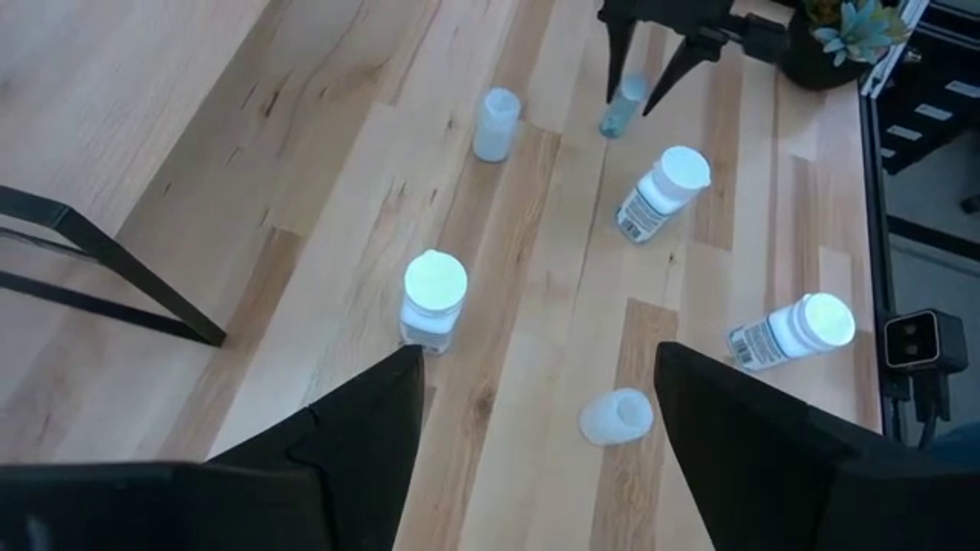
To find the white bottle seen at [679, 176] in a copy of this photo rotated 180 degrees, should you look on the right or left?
left
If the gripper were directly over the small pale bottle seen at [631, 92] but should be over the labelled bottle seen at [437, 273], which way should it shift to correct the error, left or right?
left
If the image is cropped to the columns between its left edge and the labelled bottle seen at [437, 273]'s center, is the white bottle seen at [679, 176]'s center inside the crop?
no
